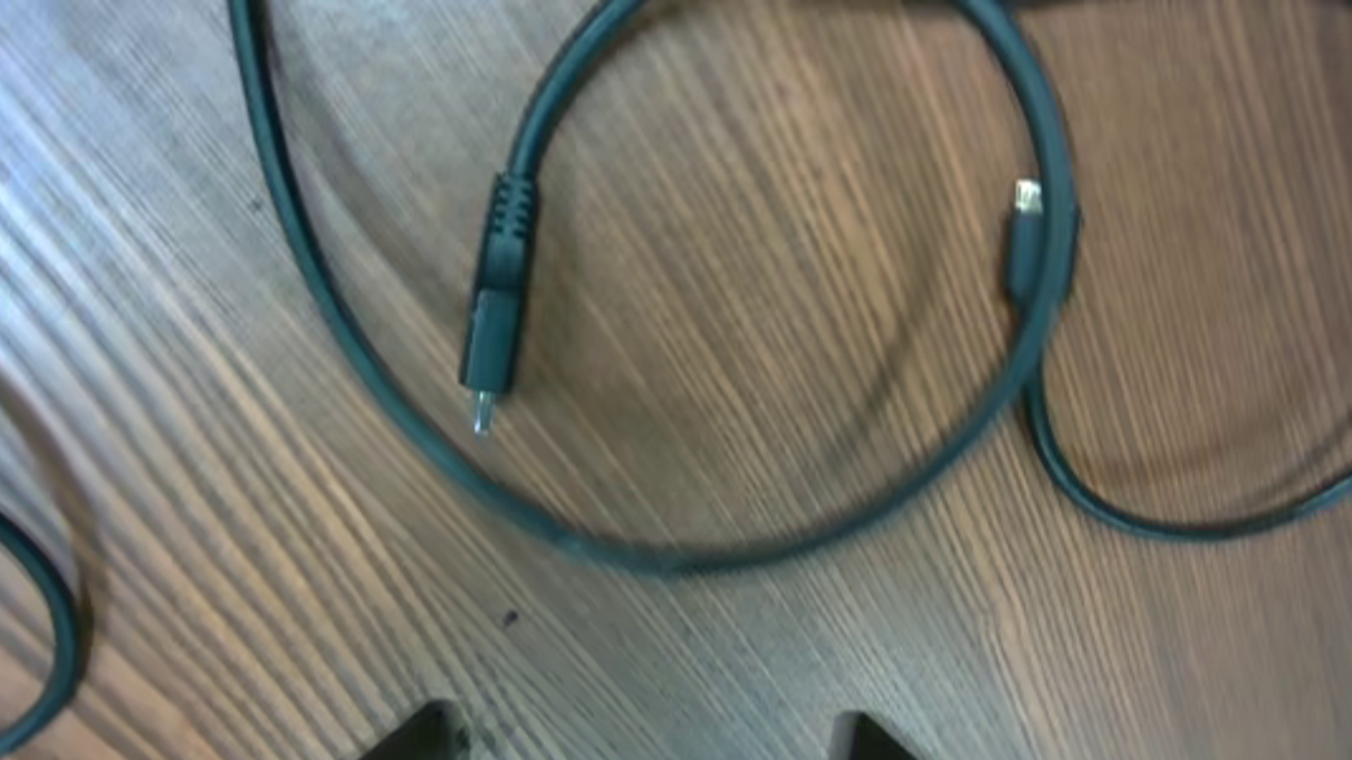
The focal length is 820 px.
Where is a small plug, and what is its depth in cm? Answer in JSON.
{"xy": [514, 205], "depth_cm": 16.8}
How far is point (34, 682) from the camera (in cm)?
19.9
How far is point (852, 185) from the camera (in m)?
0.184
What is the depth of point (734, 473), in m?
0.207
